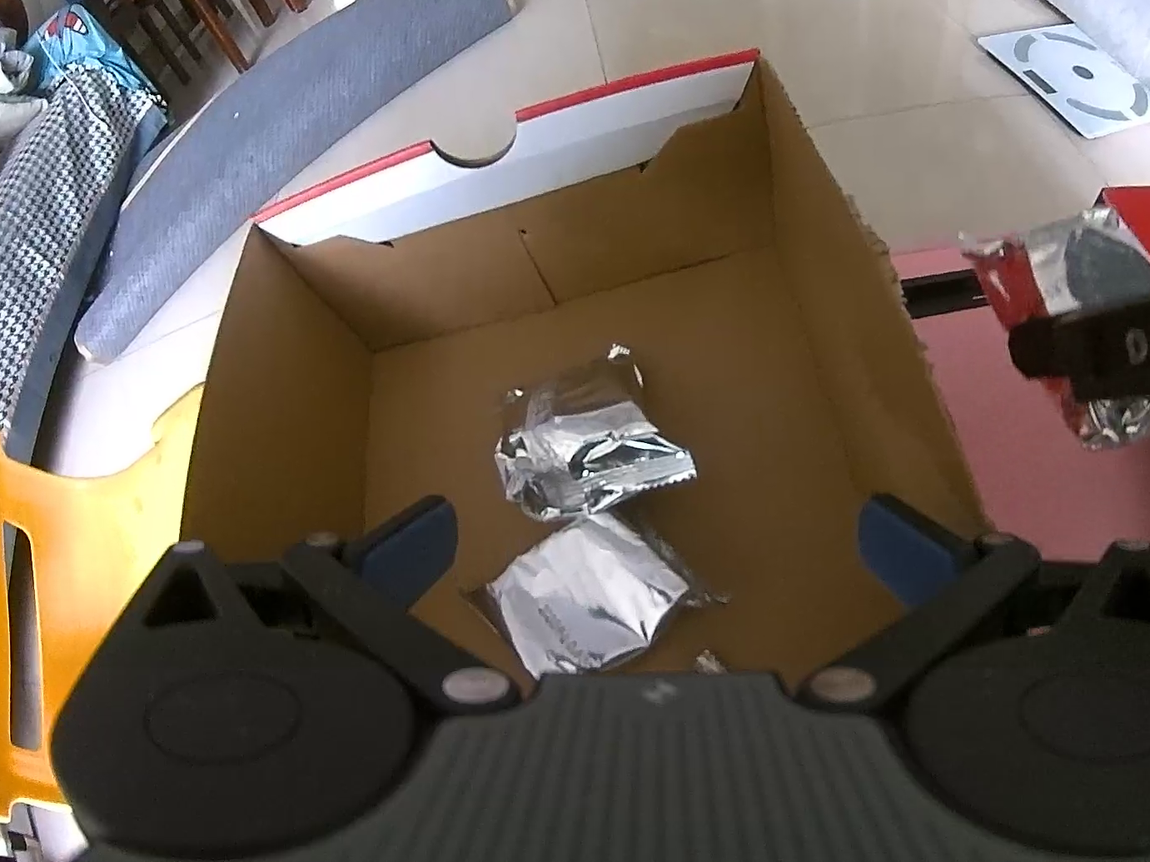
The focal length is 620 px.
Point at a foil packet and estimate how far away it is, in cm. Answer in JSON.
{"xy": [1085, 261], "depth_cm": 16.6}
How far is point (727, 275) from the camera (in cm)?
30.5
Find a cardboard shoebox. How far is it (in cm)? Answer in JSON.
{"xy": [669, 216], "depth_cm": 27.8}
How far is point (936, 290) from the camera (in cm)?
28.7
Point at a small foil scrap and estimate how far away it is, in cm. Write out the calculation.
Position in the image: (581, 449)
Opposite edges: (501, 479), (644, 415)
Apparent span = √((644 - 501)² + (479 - 415)²) = 157 px
Physical span ≈ 5.8 cm
Distance from the camera = focal length × physical span / apparent span = 620 × 5.8 / 157 = 22.9 cm
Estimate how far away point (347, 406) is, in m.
0.28
